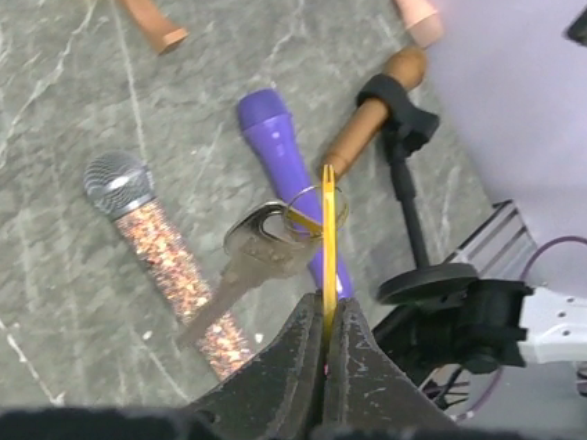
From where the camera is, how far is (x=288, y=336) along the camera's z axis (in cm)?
11.0

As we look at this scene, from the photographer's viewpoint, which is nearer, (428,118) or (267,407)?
(267,407)

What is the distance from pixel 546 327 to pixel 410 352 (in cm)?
16.6

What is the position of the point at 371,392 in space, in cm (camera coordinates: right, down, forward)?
(1.1, 2.4, 8.4)

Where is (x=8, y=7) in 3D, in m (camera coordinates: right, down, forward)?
(-0.223, -0.168, 0.501)

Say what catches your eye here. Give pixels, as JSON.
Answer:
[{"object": "wire ring", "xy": [305, 212]}, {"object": "grey metal key", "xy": [252, 253]}]

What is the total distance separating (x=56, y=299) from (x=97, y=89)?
18.1 centimetres

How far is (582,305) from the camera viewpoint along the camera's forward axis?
1.723 feet

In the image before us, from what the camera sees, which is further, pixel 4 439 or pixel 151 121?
pixel 151 121

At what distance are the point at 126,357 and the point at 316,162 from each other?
28.5 centimetres

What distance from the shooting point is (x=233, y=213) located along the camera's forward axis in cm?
57.9

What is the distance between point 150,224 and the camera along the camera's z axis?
19.04 inches

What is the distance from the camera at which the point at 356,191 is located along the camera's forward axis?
679 millimetres

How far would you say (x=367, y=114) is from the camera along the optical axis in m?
0.671

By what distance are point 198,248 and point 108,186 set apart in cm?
10.8

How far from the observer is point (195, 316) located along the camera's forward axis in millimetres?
497

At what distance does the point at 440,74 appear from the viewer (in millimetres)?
836

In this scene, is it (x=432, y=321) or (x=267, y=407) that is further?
(x=432, y=321)
